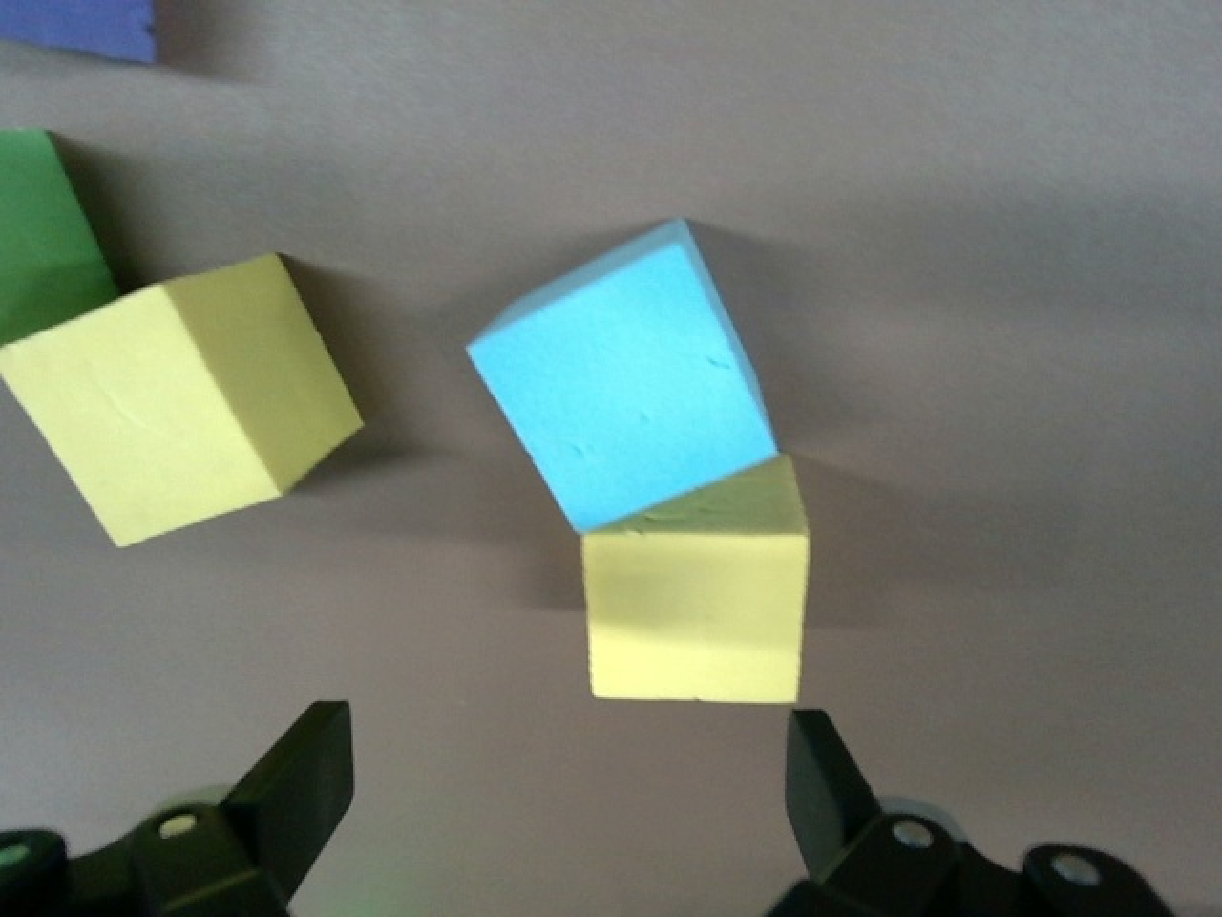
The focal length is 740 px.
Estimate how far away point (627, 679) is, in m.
0.225
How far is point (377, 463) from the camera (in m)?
0.268
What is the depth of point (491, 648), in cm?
29.8
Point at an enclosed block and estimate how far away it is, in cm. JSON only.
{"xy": [52, 266], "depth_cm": 22.8}
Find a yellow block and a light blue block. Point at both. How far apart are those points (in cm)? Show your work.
Yellow block: at (188, 400), depth ≈ 19.9 cm
Light blue block: at (617, 371), depth ≈ 18.3 cm
Offset across the image ≈ 11.6 cm
Depth offset = 19.9 − 18.3 = 1.6 cm
Distance = √(offset across the image² + depth offset²) = √(11.6² + 1.6²) = 11.7 cm
